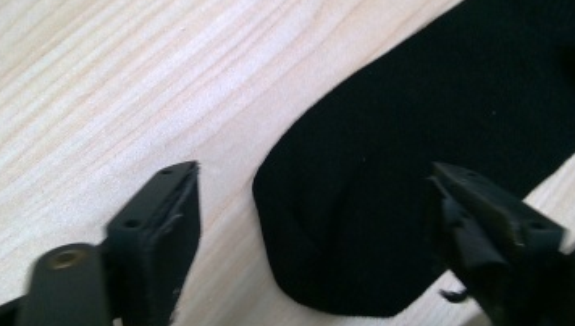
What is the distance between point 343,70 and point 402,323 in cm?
10.3

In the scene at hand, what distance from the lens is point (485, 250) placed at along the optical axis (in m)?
0.07

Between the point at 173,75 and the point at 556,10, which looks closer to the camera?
the point at 173,75

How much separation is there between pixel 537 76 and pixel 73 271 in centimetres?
18.7

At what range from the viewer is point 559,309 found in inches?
2.49

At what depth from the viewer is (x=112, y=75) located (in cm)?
14.0

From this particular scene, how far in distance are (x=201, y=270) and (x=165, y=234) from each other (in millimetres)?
59

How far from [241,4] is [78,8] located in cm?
6.8

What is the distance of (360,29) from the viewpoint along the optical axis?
0.16m

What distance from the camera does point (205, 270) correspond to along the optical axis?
126 millimetres

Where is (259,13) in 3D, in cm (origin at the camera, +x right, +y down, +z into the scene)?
(-1.2, -6.5, 15.4)

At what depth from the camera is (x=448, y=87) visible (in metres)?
0.15

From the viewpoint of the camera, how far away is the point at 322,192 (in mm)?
136

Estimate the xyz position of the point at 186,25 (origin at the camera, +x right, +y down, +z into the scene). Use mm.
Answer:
(-43, -59, 149)

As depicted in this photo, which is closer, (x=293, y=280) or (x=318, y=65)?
(x=293, y=280)

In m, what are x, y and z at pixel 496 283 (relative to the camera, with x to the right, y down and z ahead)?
(0.041, 0.024, 0.068)

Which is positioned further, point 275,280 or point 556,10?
point 556,10

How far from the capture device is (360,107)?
14.6 cm

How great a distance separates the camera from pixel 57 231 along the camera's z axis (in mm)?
124

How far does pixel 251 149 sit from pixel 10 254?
0.09m
